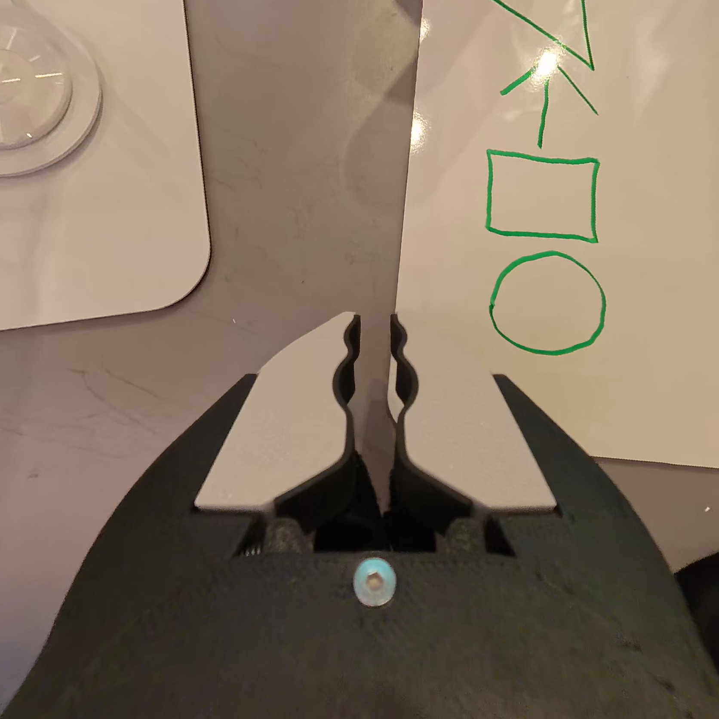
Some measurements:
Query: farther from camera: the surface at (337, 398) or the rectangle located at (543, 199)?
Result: Looks like the rectangle located at (543, 199).
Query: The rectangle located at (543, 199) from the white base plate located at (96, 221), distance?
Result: ~22.4 cm
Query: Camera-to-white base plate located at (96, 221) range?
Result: That's 16.9 cm.
